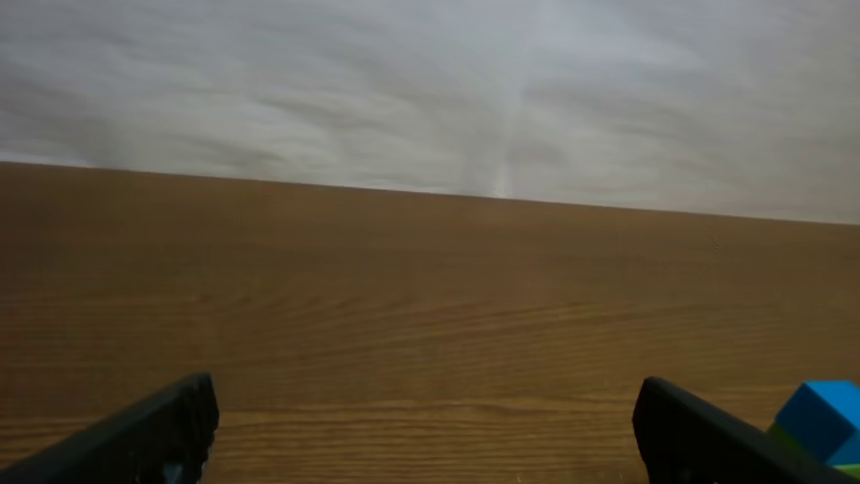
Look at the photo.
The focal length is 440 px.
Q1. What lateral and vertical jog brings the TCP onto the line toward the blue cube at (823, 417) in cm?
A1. right: 19.1, down: 9.6

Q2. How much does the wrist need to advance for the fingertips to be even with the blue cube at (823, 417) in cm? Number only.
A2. 9.3

